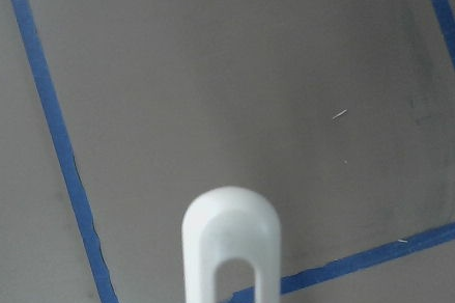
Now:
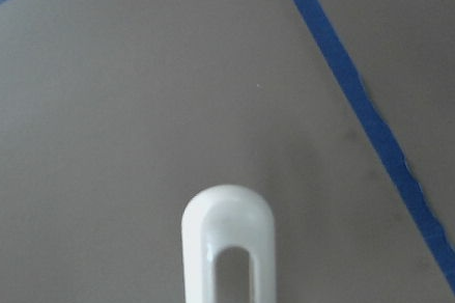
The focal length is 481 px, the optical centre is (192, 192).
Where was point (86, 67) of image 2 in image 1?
out of view
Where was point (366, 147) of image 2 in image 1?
[71, 205]
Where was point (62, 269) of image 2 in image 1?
out of view
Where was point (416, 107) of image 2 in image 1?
[111, 181]
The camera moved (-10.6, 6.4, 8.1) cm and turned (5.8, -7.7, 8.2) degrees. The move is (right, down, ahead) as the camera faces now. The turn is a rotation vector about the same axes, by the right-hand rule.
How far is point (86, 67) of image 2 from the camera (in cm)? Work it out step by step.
Match in image 1: out of view, so can't triangulate
Estimated depth ~ 23.8 cm
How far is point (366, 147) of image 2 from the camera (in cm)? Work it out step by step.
Match in image 1: (71, 205)
Lens distortion: small
Corrected for the turn = (71, 205) rotated by (-5.8, 7.7, -8.2) degrees = (143, 265)
Disparity in x = 143 - 366 = -223 px
Pixels from centre = 143 - 192 = -49 px
Depth = (focal length * move right - pixels from centre * move ahead) / disparity = (481 * (-10.6) - (-49) * 8.1) / (-223) = (-5098.6 - (-396.9)) / (-223) = -4701.7 / (-223) = 21.1 cm
